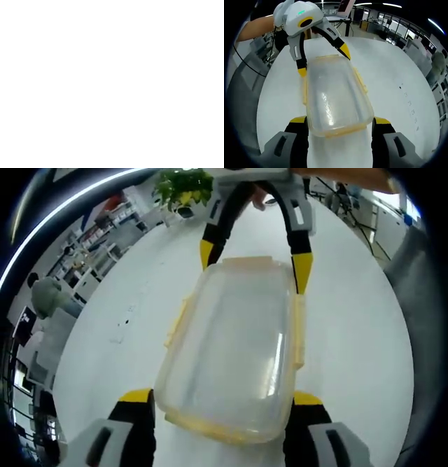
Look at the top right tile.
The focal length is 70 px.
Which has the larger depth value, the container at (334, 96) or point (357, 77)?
point (357, 77)

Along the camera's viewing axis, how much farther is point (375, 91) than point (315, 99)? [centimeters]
9.8 centimeters

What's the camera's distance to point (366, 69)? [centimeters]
27.4 centimeters

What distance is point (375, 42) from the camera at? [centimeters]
50.7 centimeters

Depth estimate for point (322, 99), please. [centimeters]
11.9 centimeters

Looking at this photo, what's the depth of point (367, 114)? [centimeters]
10.3 centimeters

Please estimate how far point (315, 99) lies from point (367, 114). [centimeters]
8.8 centimeters

